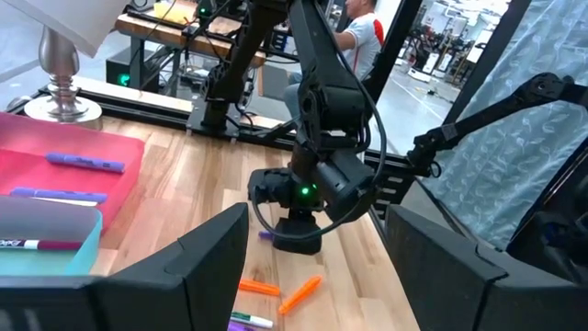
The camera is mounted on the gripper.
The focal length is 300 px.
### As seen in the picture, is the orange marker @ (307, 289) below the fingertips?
Yes.

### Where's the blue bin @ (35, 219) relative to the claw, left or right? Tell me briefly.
From what I can see, left.

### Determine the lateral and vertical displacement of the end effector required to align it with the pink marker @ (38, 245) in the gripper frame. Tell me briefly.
13.2in left and 6.4in down, then it's aligned.

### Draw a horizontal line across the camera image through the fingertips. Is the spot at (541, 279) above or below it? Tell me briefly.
In the camera image, the spot at (541, 279) is below the fingertips.

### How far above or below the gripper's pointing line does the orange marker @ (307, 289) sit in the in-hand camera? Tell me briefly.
Just 10.2in down.

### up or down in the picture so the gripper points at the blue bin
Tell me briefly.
Needs to go down.

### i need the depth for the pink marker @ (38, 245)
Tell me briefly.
14.6in, roughly.

